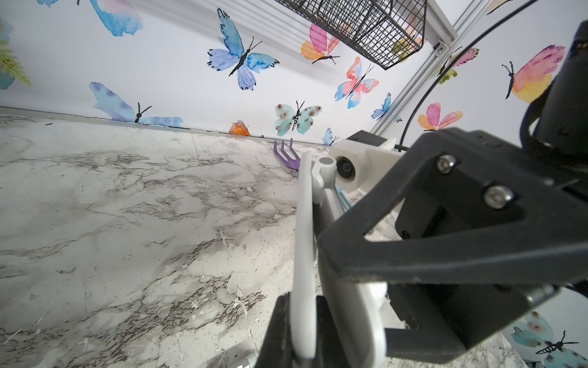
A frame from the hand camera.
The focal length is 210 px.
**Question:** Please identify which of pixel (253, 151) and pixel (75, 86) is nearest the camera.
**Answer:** pixel (75, 86)

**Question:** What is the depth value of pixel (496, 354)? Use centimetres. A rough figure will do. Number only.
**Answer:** 46

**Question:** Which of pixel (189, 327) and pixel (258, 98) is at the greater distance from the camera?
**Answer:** pixel (258, 98)

